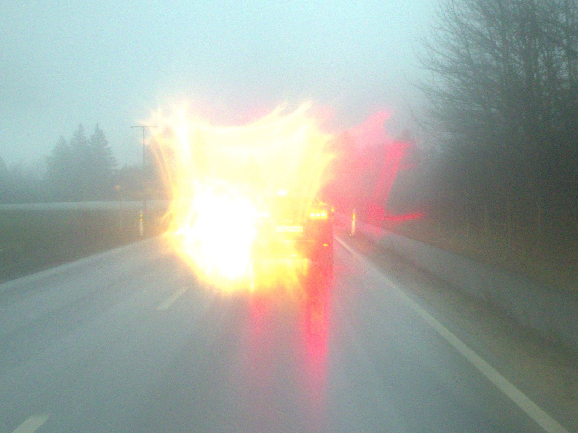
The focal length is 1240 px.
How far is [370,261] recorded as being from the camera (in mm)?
23421

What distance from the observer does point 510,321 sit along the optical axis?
14521mm

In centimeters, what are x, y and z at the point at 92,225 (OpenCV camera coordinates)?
(-986, 46, 6230)

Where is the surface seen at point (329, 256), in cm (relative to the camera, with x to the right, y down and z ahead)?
(76, 76, 2342)

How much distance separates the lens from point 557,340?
47.6ft

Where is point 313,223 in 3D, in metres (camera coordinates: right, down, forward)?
(0.46, 0.13, 23.38)

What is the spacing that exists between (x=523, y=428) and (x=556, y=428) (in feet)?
1.12

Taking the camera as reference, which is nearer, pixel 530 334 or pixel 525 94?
pixel 530 334

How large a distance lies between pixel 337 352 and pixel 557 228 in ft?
51.7

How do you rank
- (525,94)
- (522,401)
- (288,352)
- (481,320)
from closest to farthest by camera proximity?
(522,401)
(481,320)
(288,352)
(525,94)

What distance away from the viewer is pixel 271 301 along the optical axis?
23506mm

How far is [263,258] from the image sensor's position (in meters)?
23.5

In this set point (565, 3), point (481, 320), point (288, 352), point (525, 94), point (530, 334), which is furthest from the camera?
point (525, 94)

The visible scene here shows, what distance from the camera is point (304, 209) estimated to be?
23.4m

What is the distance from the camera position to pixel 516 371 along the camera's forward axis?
11212mm

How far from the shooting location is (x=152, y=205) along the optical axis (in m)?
50.5

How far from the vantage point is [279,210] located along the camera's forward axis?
23390 mm

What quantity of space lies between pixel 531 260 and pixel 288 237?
11.3m

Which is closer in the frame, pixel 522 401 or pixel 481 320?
pixel 522 401

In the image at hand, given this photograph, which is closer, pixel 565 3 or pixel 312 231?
pixel 312 231

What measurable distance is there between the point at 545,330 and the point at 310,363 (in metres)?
9.07

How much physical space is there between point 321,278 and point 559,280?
517 cm

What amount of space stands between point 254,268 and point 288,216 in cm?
117
